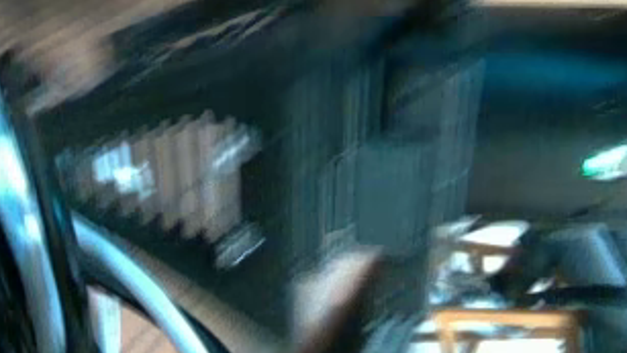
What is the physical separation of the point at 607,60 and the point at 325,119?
0.063 metres

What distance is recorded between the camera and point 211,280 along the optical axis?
0.128 m

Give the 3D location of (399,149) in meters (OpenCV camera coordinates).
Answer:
(0.017, -0.005, 0.135)

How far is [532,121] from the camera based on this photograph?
14.1 centimetres

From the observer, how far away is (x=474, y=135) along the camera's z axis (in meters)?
0.144

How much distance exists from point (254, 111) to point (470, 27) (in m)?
0.055

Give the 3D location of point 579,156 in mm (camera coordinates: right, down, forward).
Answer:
(55, -4, 142)

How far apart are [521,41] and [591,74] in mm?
15

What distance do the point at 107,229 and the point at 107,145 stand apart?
20 mm

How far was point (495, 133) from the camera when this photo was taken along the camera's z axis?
0.142 m

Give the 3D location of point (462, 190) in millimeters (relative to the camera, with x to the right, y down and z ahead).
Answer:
(32, 3, 148)

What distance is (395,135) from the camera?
0.440 ft

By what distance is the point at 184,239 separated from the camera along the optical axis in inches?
5.08

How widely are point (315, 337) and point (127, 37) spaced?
260 mm

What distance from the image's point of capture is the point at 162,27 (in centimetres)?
21.5

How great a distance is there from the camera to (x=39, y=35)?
258 millimetres

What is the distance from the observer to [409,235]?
0.460ft
